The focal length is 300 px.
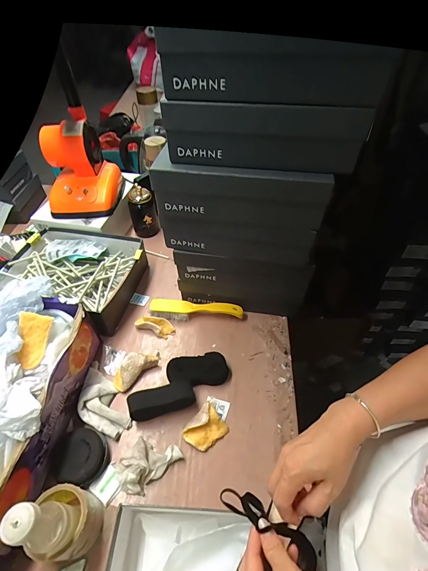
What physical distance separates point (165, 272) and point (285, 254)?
38.0 cm

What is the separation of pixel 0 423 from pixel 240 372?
1.411 ft

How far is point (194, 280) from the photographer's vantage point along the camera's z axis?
0.704 m

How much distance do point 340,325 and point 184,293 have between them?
73.5cm

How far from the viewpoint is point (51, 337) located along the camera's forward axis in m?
0.600

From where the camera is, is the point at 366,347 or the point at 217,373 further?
the point at 366,347

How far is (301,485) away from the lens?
334mm

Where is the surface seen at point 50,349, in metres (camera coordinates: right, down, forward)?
(-0.313, 0.123, 0.581)

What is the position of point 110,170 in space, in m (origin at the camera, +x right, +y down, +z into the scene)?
(-0.314, -0.347, 0.913)

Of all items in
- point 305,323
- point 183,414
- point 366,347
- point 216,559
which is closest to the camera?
point 216,559

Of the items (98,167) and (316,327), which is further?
(316,327)

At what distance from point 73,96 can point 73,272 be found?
44.5 centimetres

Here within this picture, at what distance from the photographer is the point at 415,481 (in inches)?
10.96

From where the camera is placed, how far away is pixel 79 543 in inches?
16.77

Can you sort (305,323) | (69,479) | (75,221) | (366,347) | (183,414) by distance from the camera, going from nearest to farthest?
1. (69,479)
2. (183,414)
3. (75,221)
4. (305,323)
5. (366,347)

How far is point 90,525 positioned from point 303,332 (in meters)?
0.975

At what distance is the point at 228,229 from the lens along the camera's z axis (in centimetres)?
55.6

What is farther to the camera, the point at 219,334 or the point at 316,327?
the point at 316,327

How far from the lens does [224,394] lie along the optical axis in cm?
63.0

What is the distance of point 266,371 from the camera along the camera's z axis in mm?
658

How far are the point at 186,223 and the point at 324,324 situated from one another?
82.6cm

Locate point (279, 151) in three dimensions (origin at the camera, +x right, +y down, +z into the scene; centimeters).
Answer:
(10.3, -21.0, 47.4)

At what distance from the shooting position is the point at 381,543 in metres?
0.279
